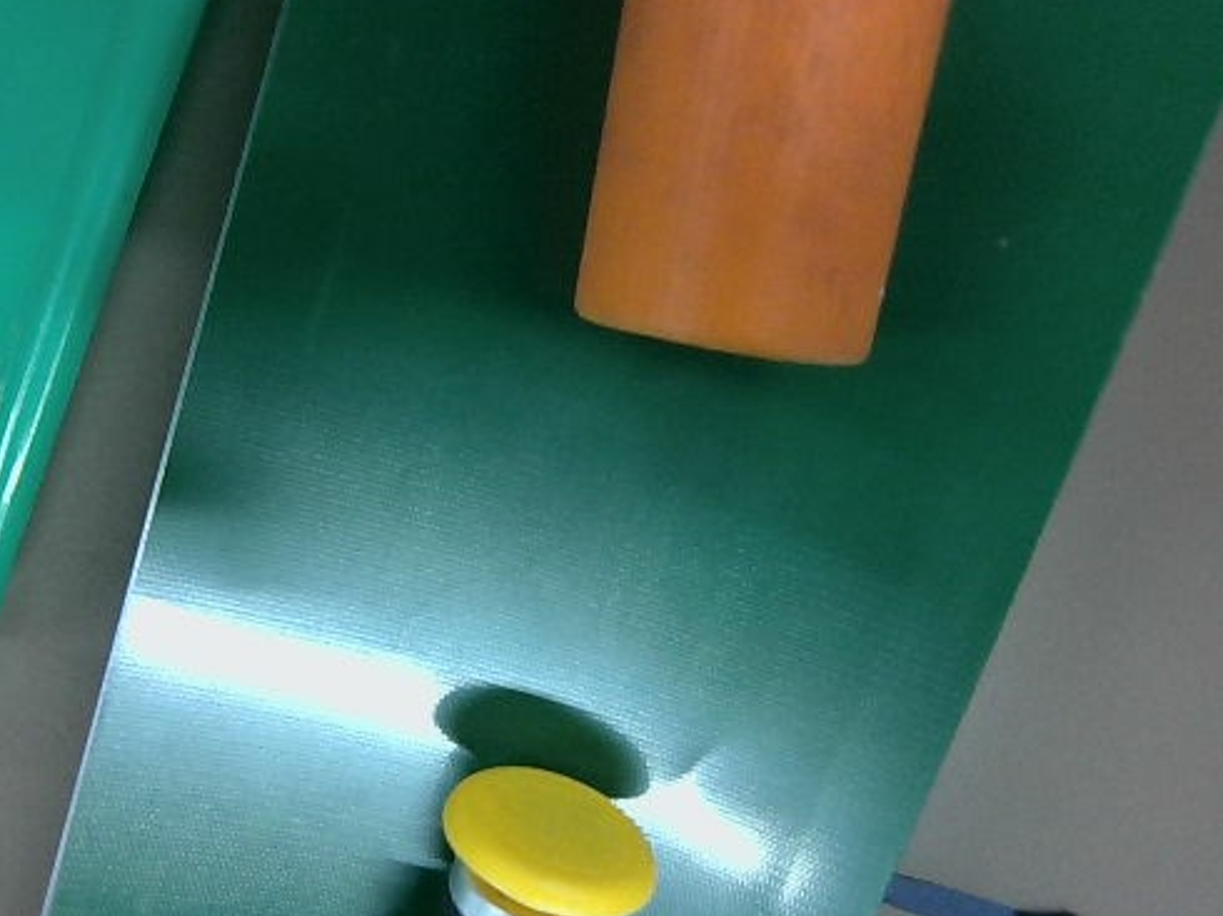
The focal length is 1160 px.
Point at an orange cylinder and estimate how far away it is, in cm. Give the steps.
Location: (777, 51)
Opposite edges: (610, 100), (913, 151)
Apparent span = √((913 − 610)² + (151 − 100)²) = 307 px
Actual span ≈ 4.2 cm
Depth = focal length × actual span / apparent span = 1160 × 4.2 / 307 = 15.9 cm
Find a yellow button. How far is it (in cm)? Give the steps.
Location: (540, 837)
Opposite edges: (450, 794), (651, 895)
Apparent span = √((651 − 450)² + (895 − 794)²) = 225 px
Actual span ≈ 3.8 cm
Depth = focal length × actual span / apparent span = 1160 × 3.8 / 225 = 19.6 cm
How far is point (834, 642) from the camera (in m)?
0.21
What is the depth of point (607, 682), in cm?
20.9
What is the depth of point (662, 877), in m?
0.22
